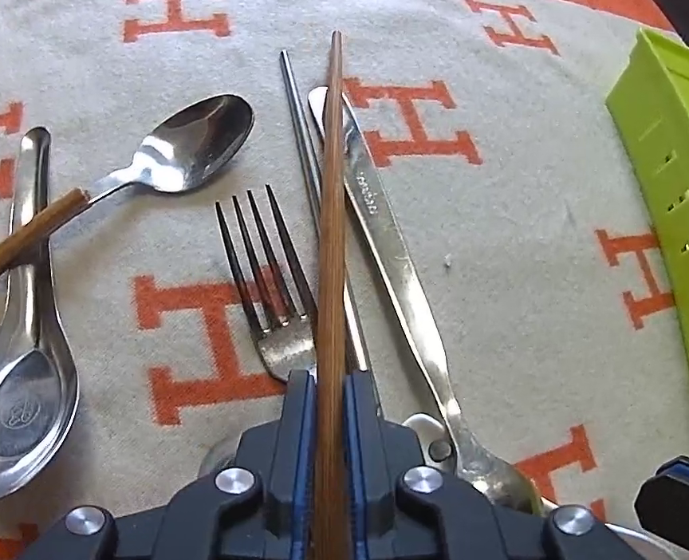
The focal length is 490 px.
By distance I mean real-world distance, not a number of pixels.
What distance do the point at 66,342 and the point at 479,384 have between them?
0.126m

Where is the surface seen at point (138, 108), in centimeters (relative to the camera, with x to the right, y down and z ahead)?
(-7.5, -6.2, 16.1)

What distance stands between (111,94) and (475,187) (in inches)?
5.65

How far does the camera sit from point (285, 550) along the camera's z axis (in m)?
0.072

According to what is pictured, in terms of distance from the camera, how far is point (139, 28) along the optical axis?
176 mm

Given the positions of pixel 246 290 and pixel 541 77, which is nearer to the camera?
pixel 246 290

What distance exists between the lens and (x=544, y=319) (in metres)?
0.165

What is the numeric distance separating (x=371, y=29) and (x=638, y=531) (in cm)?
23.8

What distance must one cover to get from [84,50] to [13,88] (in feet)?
0.113

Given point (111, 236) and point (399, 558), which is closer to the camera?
point (399, 558)

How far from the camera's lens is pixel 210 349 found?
5.37 inches

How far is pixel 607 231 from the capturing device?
0.618 feet

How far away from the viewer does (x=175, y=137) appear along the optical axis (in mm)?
154

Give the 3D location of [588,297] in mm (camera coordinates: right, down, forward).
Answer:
(94, 8, 173)

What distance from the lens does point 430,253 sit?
164 mm

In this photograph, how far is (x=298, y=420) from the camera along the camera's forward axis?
0.338ft

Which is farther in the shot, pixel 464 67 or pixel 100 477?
pixel 464 67

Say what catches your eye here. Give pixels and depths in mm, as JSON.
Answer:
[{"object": "brown chopstick", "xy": [330, 261], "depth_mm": 145}]
